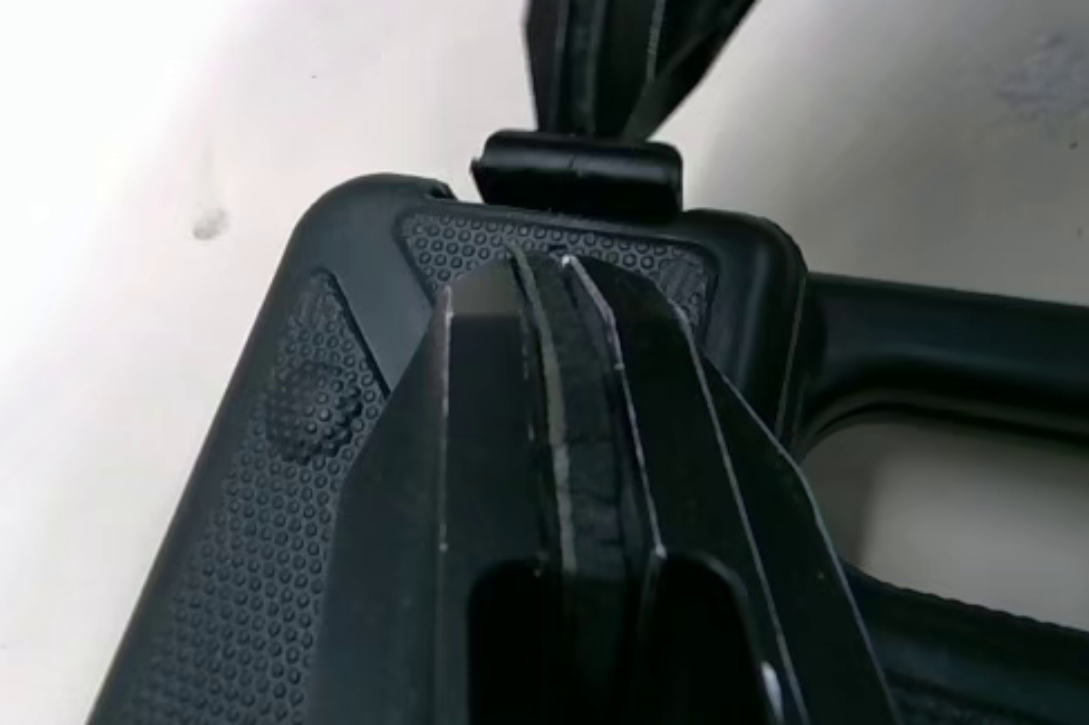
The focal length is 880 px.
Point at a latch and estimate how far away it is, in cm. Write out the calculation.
Location: (574, 172)
Edge pixels: (471, 167), (682, 186)
Apparent size = sqrt((682 - 471)^2 + (186 - 167)^2) = 212 px
Real size ≈ 2.7 cm
Distance = focal length * real size / apparent size = 880 * 2.7 / 212 = 11.2 cm
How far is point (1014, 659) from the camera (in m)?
0.078
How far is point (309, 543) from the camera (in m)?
0.094
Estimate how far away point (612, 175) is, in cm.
10.7
